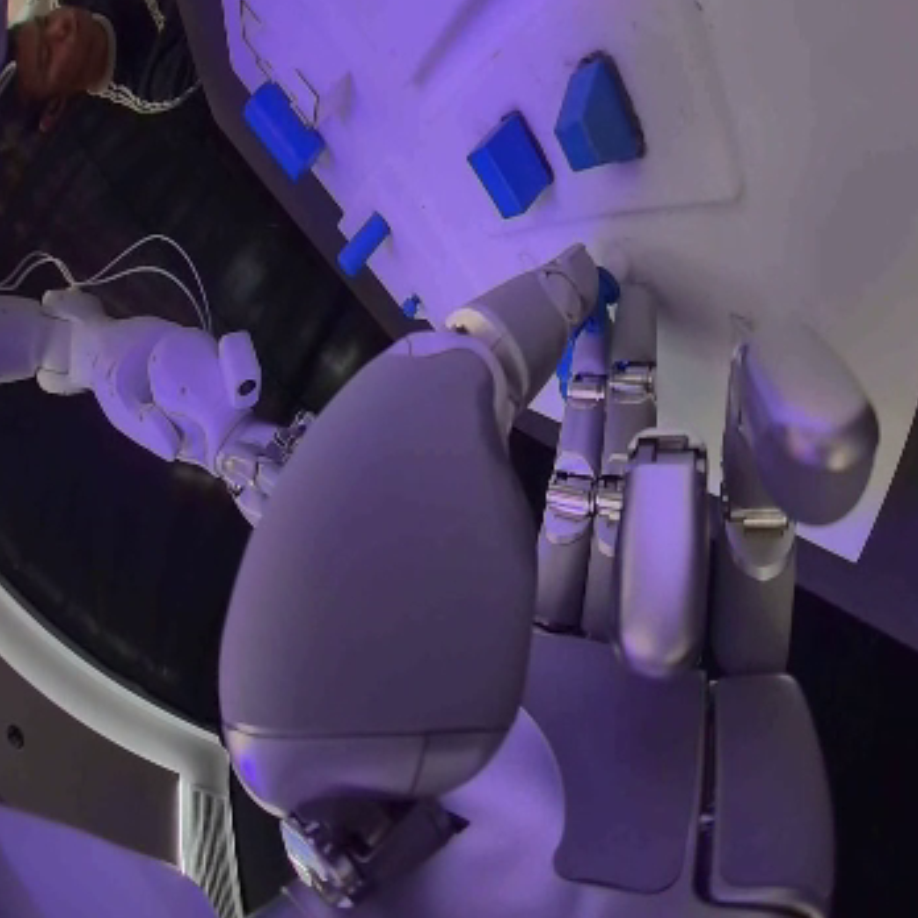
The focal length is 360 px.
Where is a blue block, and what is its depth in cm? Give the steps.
Pixel: (510, 164)
Endpoints: (491, 132), (532, 200)
Apparent size = √((532 − 491)² + (200 − 132)²) = 79 px
Physical size ≈ 2.1 cm
Depth = focal length × physical size ÷ apparent size = 360 × 2.1 ÷ 79 = 9.6 cm
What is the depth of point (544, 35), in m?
0.071
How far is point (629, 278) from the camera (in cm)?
12.6
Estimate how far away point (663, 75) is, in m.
0.062
